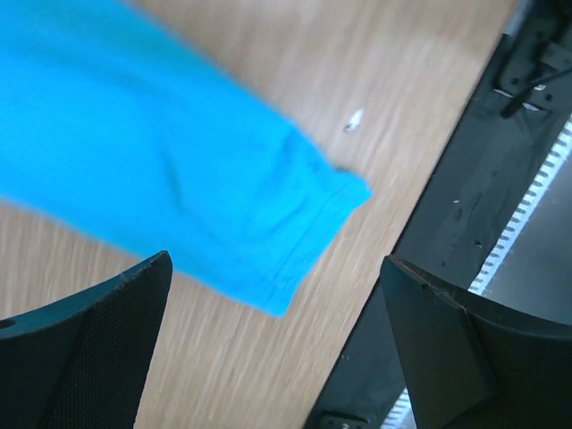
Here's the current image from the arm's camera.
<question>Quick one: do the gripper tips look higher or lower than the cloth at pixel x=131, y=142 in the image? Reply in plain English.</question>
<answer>The gripper tips are lower in the image.</answer>
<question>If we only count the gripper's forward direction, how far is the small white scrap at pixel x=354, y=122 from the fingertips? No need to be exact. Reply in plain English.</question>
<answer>The gripper's remaining advance to be level with the small white scrap at pixel x=354, y=122 is 0.19m.</answer>
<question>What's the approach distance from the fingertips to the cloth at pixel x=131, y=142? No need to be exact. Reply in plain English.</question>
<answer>Moving straight along its axis, the tool tip reaches the level of the cloth after 0.16m.</answer>
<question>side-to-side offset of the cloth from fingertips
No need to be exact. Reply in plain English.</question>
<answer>The arm's lateral step to align the jaws with the cloth is 0.13m left.</answer>
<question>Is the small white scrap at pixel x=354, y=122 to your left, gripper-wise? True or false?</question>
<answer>False.</answer>
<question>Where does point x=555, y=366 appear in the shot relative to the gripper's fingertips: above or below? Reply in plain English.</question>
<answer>Point x=555, y=366 appears below the gripper's fingertips in the shot.</answer>
